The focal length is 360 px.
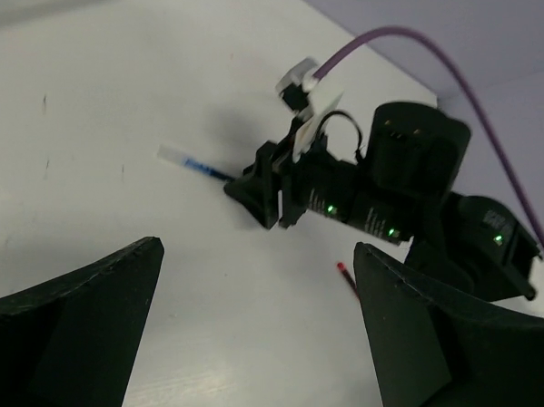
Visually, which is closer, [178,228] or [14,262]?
[14,262]

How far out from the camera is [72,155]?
12.43 inches

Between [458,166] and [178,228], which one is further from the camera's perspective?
[178,228]

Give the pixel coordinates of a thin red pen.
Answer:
(347, 277)

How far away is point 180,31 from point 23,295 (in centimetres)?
38.6

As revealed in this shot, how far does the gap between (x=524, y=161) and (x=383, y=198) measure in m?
0.643

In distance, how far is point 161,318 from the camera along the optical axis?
35.9cm

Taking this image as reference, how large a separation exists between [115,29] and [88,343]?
0.350m

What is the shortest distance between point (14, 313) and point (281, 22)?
532 mm

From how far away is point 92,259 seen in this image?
0.320 m

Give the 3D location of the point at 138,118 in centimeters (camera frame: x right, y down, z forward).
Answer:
(-13.5, -8.6, 36.0)

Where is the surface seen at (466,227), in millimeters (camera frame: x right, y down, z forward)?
(150, 19, 275)

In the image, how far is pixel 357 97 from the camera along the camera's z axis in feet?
2.079

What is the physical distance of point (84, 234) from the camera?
0.317 m

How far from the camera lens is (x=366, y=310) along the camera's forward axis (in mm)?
130

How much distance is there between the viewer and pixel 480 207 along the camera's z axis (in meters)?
0.290

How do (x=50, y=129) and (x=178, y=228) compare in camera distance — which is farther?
(x=178, y=228)

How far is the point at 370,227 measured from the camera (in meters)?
0.317
